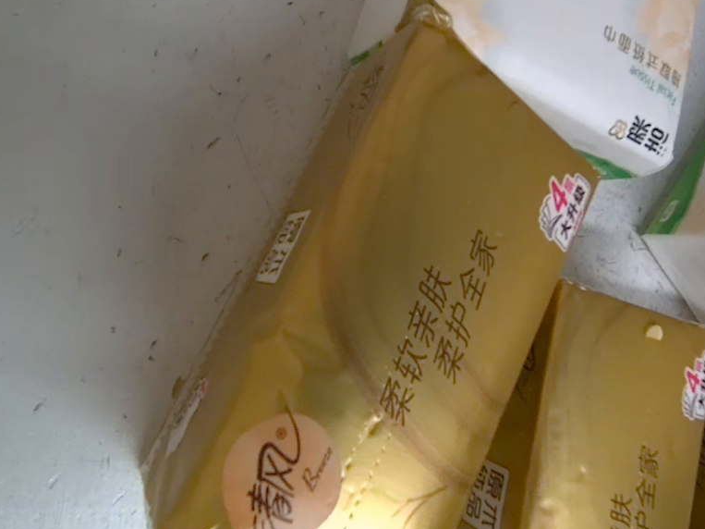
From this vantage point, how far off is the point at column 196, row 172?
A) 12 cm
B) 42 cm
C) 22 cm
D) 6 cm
C)
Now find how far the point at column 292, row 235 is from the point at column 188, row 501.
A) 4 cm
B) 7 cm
B)
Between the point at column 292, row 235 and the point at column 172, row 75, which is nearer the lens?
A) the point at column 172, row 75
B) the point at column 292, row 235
B)
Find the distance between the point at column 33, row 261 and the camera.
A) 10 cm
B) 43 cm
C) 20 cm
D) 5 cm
C)
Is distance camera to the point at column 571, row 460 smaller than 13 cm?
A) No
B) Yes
A)
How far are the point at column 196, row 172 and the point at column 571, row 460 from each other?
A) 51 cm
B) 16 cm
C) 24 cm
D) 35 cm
B)
